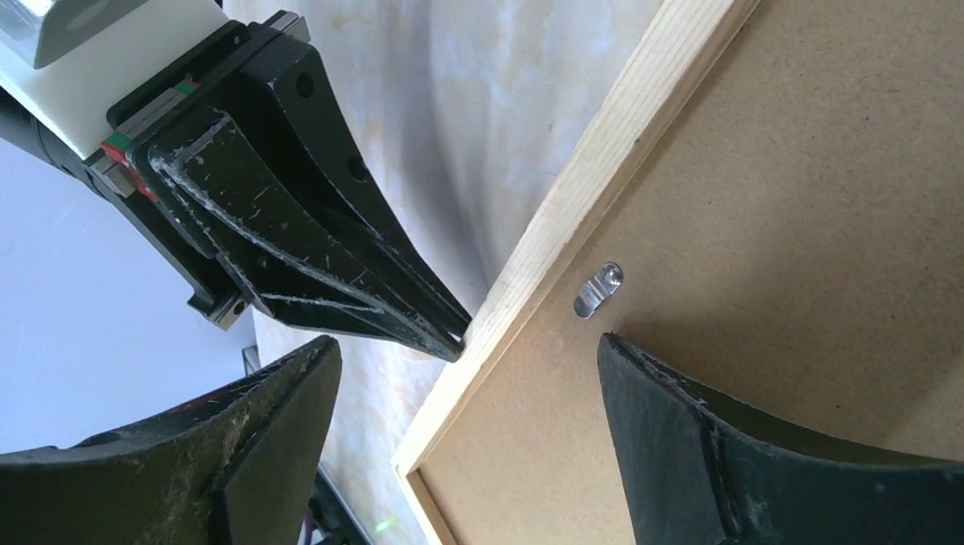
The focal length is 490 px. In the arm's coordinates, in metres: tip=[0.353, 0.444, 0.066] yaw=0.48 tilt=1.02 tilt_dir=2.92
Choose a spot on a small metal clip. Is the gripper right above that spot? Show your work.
Small metal clip: pixel (600, 286)
Spot straight below the gripper: (546, 318)
Error right in the image ≈ 0.021 m
Error up in the image ≈ 0.017 m
Image right, in the arm's axes = (cos(yaw), sin(yaw)) = (cos(0.48), sin(0.48)) = (0.887, 0.462)
Image up, in the arm's axes = (-sin(yaw), cos(yaw)) = (-0.462, 0.887)
Move = error right × image right + error up × image up = 0.021 × (0.887, 0.462) + 0.017 × (-0.462, 0.887) = (0.011, 0.025) m
Target = tip + move = (0.353, 0.444) + (0.011, 0.025) = (0.364, 0.469) m
Distance to move = √(0.011² + 0.025²) = 0.027 m
Lined up (within 0.02 m)? 0.027 ≥ 0.02, so no
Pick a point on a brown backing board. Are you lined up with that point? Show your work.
Brown backing board: pixel (781, 229)
Spot straight below the gripper: (546, 318)
Error right in the image ≈ 0.068 m
Error up in the image ≈ 0.042 m
Image right, in the arm's axes = (cos(yaw), sin(yaw)) = (cos(0.48), sin(0.48)) = (0.887, 0.462)
Image up, in the arm's axes = (-sin(yaw), cos(yaw)) = (-0.462, 0.887)
Move = error right × image right + error up × image up = 0.068 × (0.887, 0.462) + 0.042 × (-0.462, 0.887) = (0.041, 0.069) m
Target = tip + move = (0.353, 0.444) + (0.041, 0.069) = (0.394, 0.513) m
Distance to move = √(0.041² + 0.069²) = 0.080 m
Lined up (within 0.02 m)? 0.080 ≥ 0.02, so no
